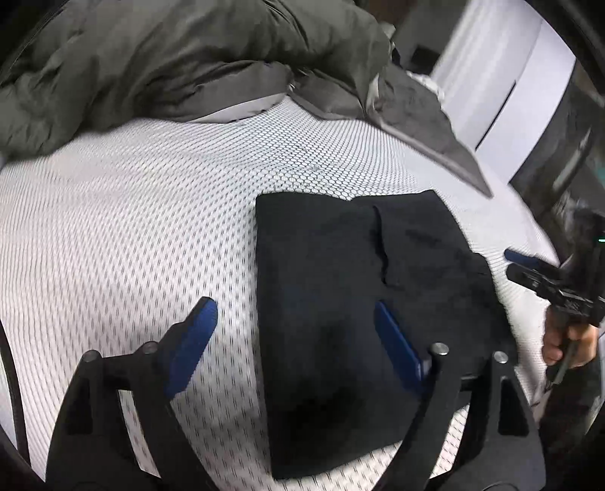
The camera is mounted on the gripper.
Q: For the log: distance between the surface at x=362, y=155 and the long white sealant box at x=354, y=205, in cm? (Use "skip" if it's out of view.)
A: skip
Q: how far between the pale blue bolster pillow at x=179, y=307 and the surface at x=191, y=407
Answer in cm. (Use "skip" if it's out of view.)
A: skip
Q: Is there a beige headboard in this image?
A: no
Q: Depth estimate for the crumpled grey-green duvet at x=170, y=68, please. Answer in cm. (Use "skip" if it's out of view.)
A: 27
